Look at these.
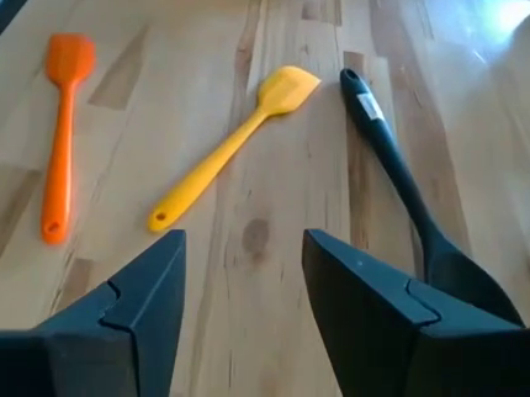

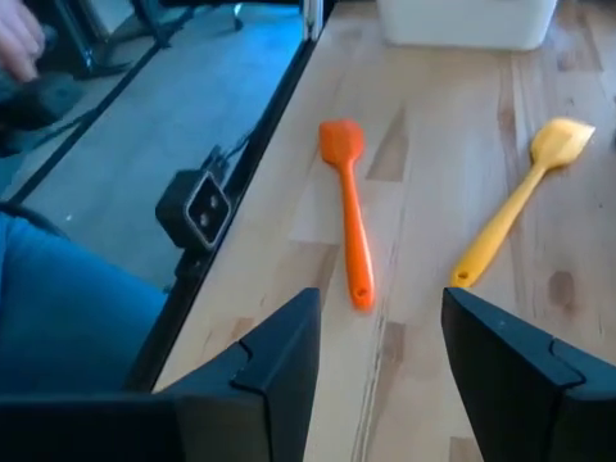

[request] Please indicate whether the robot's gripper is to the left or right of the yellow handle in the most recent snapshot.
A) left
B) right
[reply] A) left
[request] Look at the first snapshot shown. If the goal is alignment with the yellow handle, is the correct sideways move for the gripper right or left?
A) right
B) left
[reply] B) left
